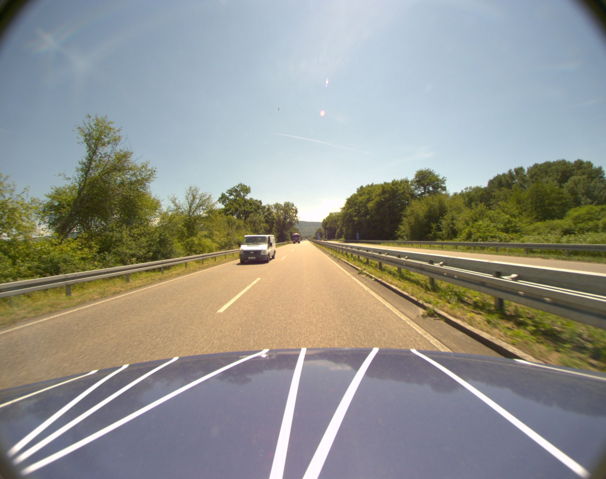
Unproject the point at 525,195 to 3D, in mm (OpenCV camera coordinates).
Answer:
(65352, -13637, 62820)

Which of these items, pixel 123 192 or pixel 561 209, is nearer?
pixel 123 192

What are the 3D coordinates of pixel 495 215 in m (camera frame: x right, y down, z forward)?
(19.33, -2.63, 21.48)

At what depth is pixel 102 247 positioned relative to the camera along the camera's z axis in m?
12.9

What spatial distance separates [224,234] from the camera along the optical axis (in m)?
25.5

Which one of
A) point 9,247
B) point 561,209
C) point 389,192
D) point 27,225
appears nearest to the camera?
point 9,247

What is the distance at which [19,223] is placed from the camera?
8.18 m

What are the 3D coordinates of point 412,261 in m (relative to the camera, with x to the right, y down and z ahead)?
(3.33, 0.60, 6.56)

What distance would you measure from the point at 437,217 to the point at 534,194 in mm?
58383

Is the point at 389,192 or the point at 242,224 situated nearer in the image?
the point at 242,224

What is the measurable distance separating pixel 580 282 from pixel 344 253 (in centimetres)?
1349

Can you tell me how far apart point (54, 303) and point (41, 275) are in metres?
2.88

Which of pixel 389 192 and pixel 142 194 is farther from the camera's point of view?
pixel 389 192

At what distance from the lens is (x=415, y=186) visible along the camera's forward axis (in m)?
47.3

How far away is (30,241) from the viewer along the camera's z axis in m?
8.24

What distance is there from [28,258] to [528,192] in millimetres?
100501

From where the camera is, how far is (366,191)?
186ft

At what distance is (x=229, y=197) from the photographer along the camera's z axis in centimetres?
6474

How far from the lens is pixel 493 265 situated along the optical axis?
10.6 m

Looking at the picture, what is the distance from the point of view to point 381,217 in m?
49.1

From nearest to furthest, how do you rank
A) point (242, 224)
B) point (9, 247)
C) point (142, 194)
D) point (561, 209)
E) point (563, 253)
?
point (9, 247) → point (563, 253) → point (142, 194) → point (242, 224) → point (561, 209)

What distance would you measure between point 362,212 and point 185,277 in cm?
5329

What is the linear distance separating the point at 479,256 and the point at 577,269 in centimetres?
573
